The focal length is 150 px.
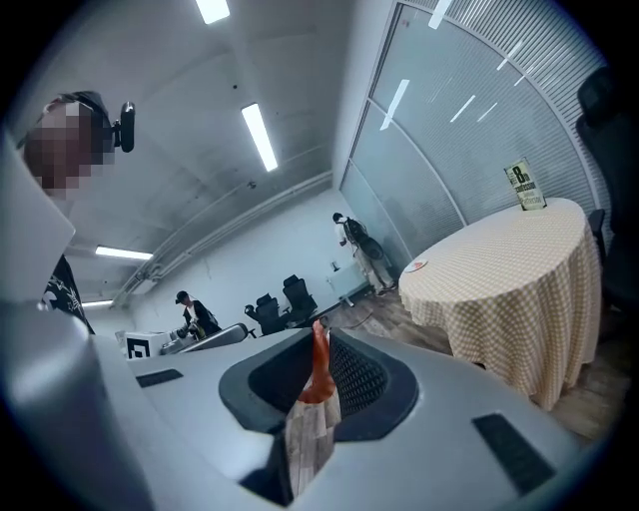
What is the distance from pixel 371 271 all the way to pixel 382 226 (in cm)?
84.2

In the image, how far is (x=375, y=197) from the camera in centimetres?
224.7

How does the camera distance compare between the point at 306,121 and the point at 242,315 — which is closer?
the point at 306,121

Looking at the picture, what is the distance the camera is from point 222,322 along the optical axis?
10.257ft

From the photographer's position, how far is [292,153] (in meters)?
3.018

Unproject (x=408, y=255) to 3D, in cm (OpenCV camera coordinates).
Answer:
(139.6, 1.8, 219.4)

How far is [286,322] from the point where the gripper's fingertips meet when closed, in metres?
2.803

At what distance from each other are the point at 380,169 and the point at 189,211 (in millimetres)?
4135

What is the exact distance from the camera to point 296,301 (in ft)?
9.699

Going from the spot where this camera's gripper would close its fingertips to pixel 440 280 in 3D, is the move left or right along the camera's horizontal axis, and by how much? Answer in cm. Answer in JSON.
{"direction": "right", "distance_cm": 50.1}

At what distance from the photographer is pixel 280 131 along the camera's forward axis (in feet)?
7.840

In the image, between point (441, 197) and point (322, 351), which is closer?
point (322, 351)

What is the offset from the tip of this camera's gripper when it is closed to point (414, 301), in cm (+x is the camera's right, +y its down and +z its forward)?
(39.0, 13.8, 43.6)

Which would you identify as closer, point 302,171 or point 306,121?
point 306,121

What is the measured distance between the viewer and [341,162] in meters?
2.565

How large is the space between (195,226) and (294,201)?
103.35 inches

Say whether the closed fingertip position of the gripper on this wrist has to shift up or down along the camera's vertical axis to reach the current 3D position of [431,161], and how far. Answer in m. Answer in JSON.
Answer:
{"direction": "up", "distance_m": 0.922}

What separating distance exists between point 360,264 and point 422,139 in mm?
2142

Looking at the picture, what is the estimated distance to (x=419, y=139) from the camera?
41.37 inches

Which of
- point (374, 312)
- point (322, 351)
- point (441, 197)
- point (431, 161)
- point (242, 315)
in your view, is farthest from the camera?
point (242, 315)

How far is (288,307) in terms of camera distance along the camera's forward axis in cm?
298.7

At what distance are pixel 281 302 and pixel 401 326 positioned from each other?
252.0cm

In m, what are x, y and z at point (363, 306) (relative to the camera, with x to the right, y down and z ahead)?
(0.782, 0.939, 2.589)

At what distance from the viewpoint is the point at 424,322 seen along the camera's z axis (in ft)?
1.700

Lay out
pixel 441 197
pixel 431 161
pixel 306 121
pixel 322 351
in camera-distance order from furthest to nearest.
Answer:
1. pixel 306 121
2. pixel 441 197
3. pixel 431 161
4. pixel 322 351

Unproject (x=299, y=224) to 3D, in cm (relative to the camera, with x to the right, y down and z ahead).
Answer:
(-50.6, -72.9, 351.0)

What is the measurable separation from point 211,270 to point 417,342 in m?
4.249
